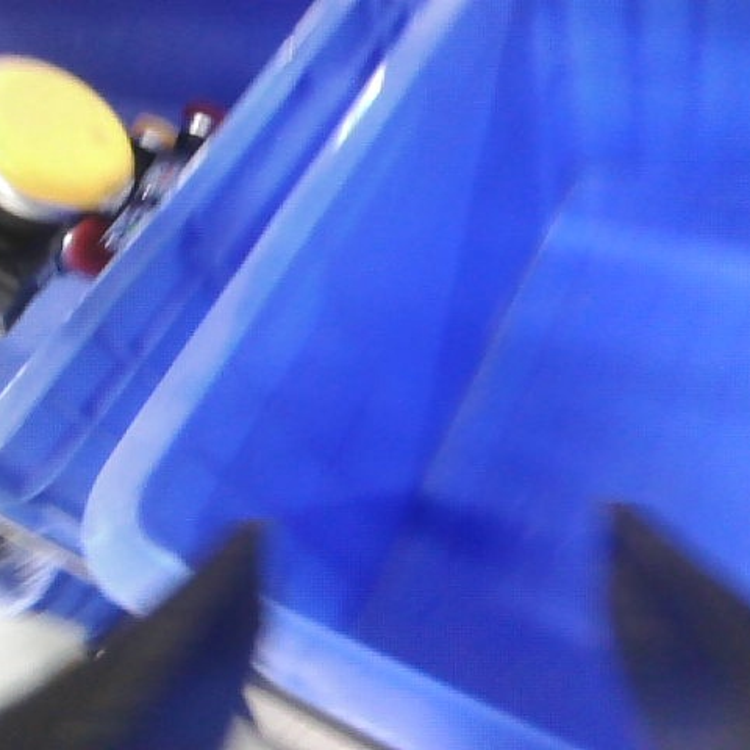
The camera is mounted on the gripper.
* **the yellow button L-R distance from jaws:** left: 85 millimeters
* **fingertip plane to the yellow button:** 76 millimeters
